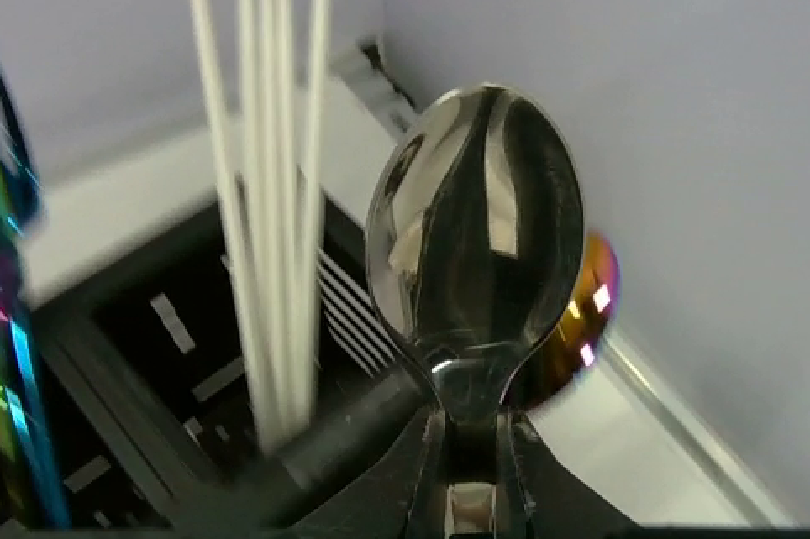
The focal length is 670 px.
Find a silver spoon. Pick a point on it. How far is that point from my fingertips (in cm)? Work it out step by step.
Where the fingertips would meet: at (469, 424), depth ≈ 14.9 cm
Silver spoon: at (478, 209), depth ≈ 12.1 cm
Forward = object depth − fingertip depth = 12.1 − 14.9 = -2.8 cm
Right of the fingertips ≈ 0.1 cm
Down from the fingertips ≈ -4.3 cm
Total distance = √(forward² + right² + down²) = √((-2.8)² + 0.1² + (-4.3)²) = 5.1 cm
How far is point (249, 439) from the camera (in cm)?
29.3
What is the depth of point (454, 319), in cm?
12.6
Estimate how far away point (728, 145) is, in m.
0.286
